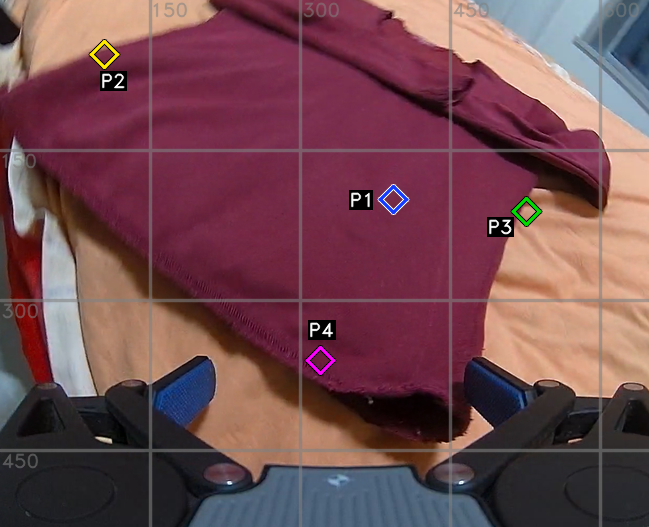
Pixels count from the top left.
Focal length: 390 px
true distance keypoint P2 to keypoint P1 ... 28.4 cm.
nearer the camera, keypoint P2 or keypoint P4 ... Keypoint P4.
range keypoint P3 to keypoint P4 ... 26.1 cm.
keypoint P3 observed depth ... 34.3 cm.
